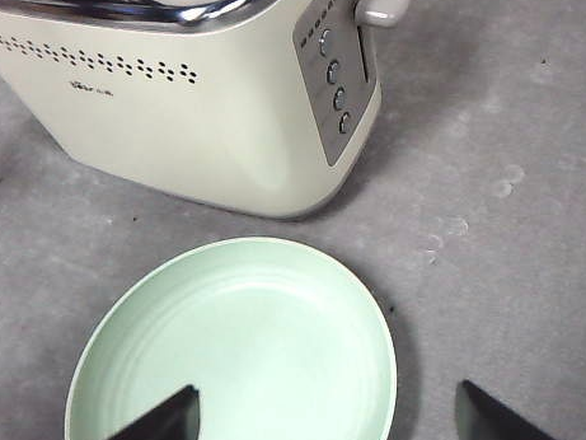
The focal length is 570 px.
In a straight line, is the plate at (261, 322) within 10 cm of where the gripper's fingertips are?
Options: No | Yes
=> No
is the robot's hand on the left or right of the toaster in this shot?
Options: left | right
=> right
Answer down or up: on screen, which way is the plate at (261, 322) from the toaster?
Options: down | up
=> down
